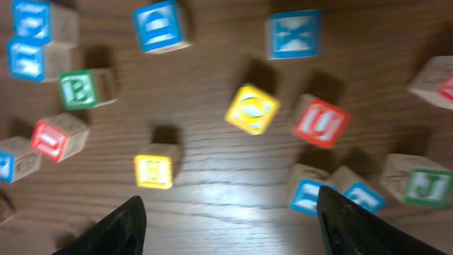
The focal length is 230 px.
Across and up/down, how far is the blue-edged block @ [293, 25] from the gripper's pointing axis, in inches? 1.8 in to the right, then 2.7 in up.
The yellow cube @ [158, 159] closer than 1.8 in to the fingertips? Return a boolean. False
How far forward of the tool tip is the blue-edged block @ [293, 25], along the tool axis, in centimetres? About 9.8 cm.
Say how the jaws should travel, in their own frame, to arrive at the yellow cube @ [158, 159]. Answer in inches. 2.2 in to the left, then 1.4 in down, then 3.6 in forward.
